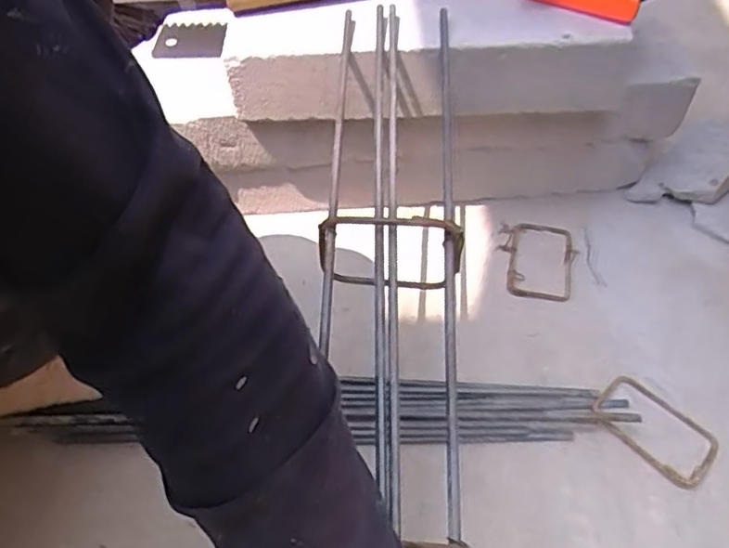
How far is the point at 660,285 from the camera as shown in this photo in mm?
650

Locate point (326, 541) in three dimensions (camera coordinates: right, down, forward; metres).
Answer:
(-0.015, 0.106, 0.254)

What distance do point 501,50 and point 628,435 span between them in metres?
0.348

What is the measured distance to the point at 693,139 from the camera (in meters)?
0.722

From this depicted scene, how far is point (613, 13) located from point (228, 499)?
50.9 cm

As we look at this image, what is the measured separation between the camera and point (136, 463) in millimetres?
553

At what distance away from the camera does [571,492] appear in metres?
0.529

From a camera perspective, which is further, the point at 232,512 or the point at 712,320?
the point at 712,320

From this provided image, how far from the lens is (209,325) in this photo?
248 millimetres

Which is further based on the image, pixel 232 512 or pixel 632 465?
pixel 632 465

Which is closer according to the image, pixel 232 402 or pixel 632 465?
pixel 232 402

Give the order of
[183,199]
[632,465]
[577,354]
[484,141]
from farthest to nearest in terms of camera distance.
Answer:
[484,141] > [577,354] > [632,465] > [183,199]

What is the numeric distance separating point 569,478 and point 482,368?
0.397 feet

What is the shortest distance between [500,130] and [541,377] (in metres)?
0.251

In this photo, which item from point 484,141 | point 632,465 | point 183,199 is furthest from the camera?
point 484,141

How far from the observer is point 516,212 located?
0.730 metres

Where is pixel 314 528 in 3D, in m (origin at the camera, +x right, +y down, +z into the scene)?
(-0.020, 0.101, 0.253)

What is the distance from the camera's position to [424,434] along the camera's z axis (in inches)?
22.11

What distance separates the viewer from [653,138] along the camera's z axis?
68.1 centimetres

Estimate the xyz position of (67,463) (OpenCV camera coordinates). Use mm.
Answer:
(-262, 166, 561)

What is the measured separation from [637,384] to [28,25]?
21.72 inches

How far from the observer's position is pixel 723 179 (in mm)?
684

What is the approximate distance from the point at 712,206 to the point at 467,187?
0.866 feet
